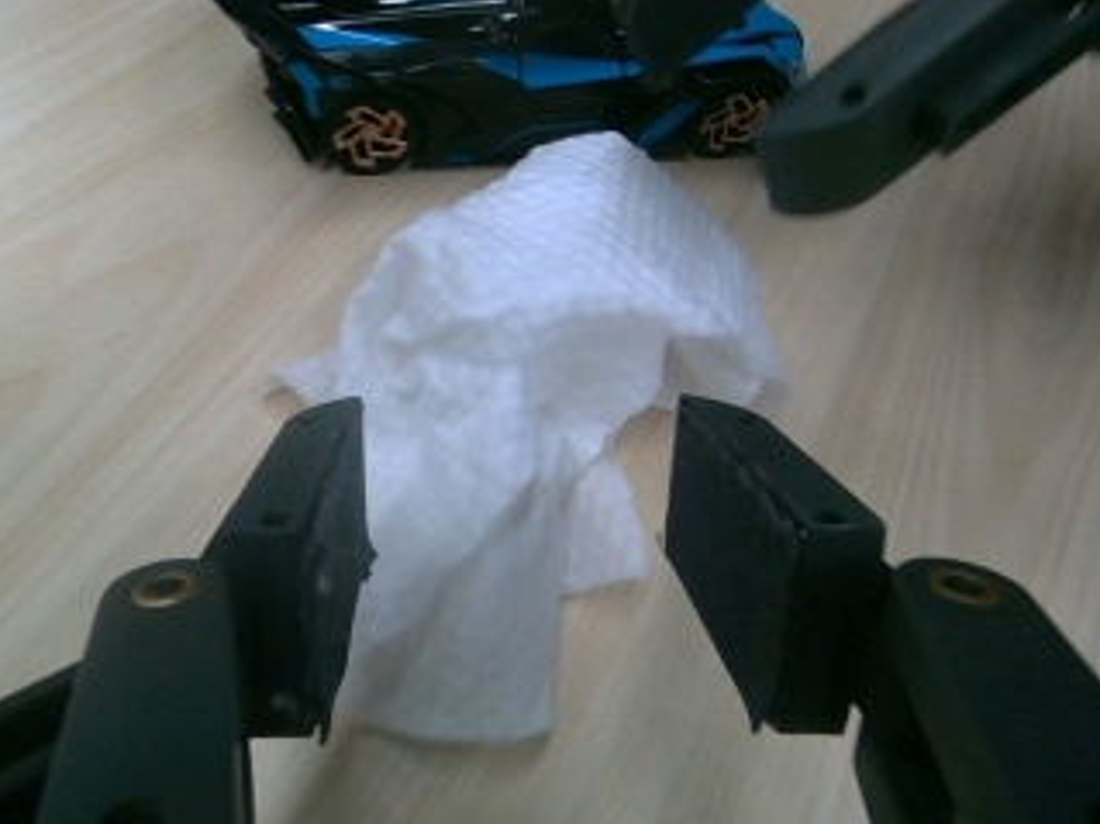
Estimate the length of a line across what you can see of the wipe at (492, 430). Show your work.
Real span: about 6.4 cm
Edge pixels: (341, 332), (639, 526)
Apparent span = sqrt((639 - 341)^2 + (526 - 332)^2) = 356 px
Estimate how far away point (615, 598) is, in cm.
13.1
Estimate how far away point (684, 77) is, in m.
0.17
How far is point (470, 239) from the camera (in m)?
0.12
